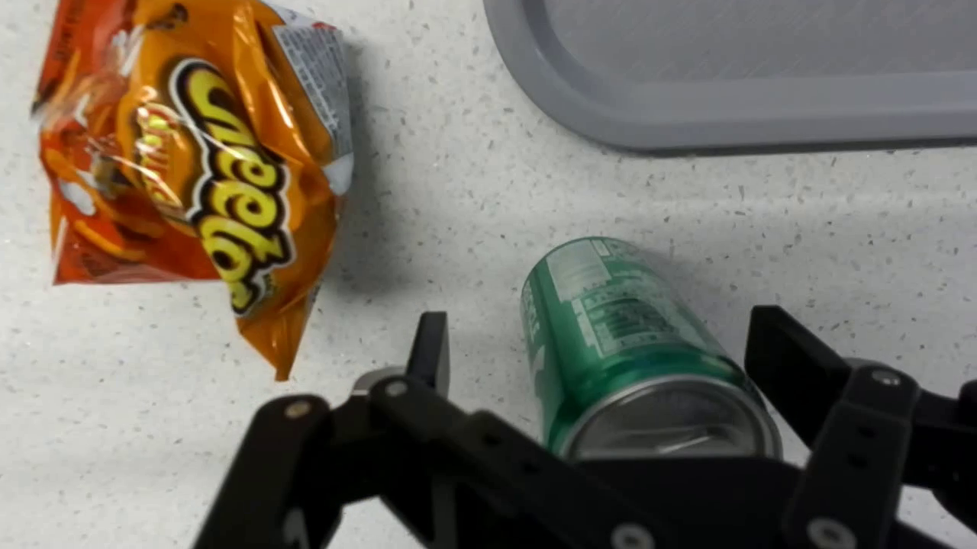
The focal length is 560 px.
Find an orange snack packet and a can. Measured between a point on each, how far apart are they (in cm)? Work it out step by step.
Orange snack packet: pixel (191, 109), depth ~ 14.2 cm
Can: pixel (646, 395), depth ~ 13.1 cm
Difference across the image ~ 13.3 cm
Depth difference = 14.2 - 13.1 = 1.1 cm
Total distance = sqrt(difference across the image**2 + depth difference**2) = sqrt(13.3**2 + 1.1**2) = 13.3 cm
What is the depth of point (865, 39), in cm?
19.4
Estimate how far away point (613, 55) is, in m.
0.193
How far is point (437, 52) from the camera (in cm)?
19.3
